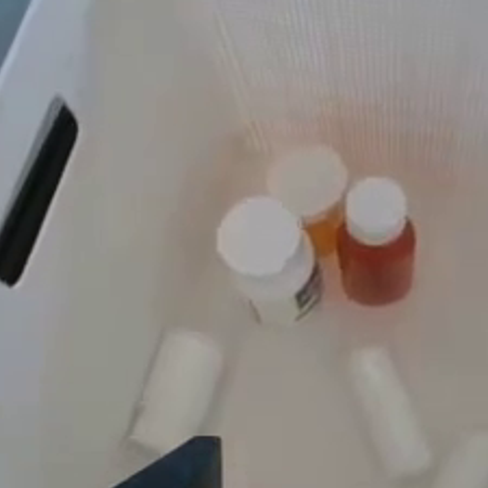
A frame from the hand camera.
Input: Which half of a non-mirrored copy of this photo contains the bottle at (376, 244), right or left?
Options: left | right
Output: right
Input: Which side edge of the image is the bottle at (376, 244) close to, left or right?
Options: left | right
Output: right
